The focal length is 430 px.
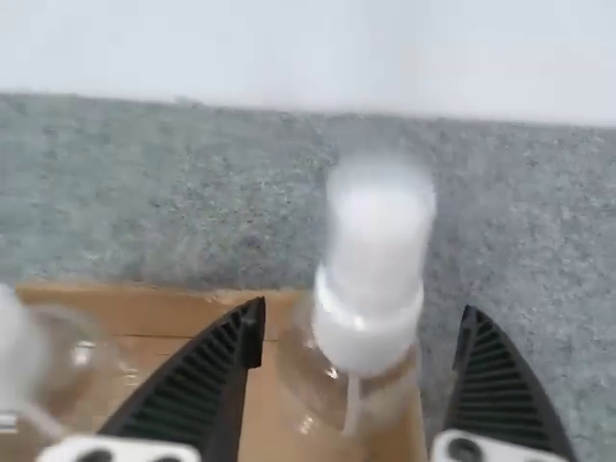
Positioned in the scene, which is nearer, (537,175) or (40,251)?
(40,251)

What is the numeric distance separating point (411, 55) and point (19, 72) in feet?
1.085

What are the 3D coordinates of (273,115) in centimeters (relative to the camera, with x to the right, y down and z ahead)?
(-3.8, -10.5, 39.0)

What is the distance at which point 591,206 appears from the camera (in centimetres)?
36.8

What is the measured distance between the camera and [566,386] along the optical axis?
278 millimetres

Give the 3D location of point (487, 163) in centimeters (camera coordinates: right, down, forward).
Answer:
(14.9, -6.0, 37.9)

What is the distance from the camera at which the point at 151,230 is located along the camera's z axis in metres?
0.319

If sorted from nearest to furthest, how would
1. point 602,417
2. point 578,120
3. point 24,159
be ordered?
point 602,417, point 24,159, point 578,120

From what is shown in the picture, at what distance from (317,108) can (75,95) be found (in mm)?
212

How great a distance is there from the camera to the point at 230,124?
382 millimetres

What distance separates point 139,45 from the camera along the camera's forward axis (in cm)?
34.7

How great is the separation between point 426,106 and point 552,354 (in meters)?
0.233

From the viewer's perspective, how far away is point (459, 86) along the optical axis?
382mm

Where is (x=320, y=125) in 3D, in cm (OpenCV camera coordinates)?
(0.4, -9.5, 39.0)

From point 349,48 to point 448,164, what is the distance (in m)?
0.127

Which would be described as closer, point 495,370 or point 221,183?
point 495,370

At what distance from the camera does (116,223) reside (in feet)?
1.050

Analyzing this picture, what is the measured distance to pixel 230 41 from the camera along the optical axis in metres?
0.345

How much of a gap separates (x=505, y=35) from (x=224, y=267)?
0.931ft

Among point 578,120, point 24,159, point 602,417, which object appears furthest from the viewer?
point 578,120

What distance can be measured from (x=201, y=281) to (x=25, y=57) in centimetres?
24.5

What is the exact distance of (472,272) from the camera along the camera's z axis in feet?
1.051

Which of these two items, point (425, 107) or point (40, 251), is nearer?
point (40, 251)
